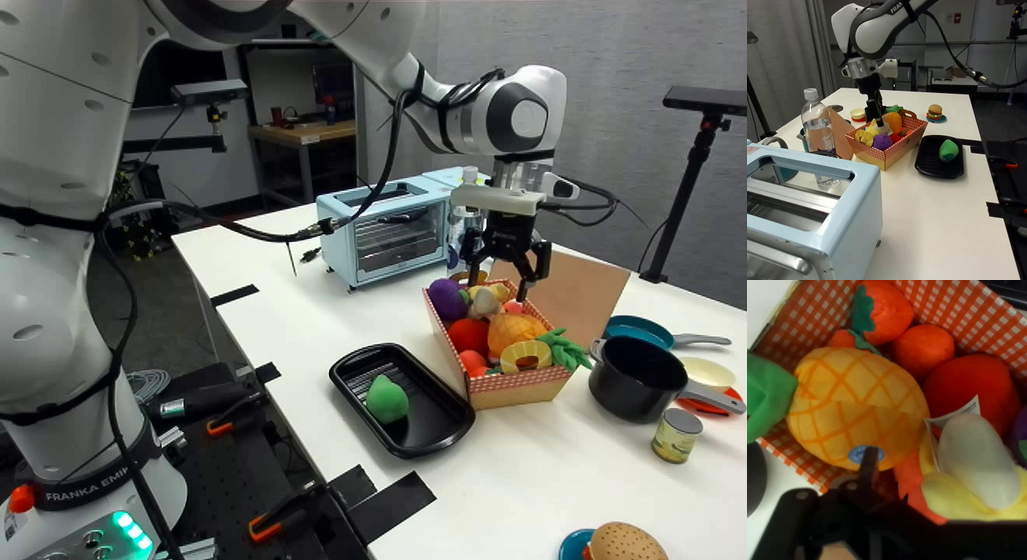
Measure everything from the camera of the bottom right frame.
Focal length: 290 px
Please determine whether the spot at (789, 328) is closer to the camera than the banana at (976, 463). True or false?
false
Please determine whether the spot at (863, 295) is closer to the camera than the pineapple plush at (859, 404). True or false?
false
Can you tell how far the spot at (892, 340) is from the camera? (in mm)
253 millimetres
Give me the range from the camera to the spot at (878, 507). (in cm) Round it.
10 centimetres
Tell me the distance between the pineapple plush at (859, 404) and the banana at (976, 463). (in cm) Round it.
8 centimetres
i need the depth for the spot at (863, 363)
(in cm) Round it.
18 centimetres
